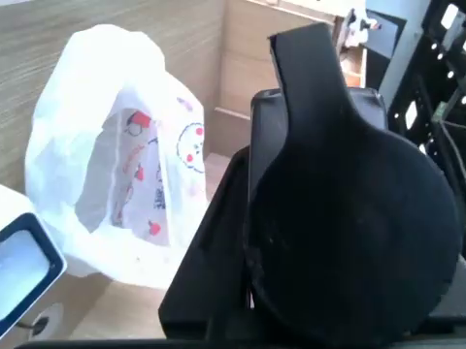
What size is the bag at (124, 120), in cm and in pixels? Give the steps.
Physical span: about 30.4 cm
Edges: (102, 271), (138, 32)
Span in the image = sqrt((138 - 102)^2 + (271 - 32)^2) = 242 px
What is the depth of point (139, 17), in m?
0.410
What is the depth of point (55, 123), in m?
0.302
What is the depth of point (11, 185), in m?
0.307
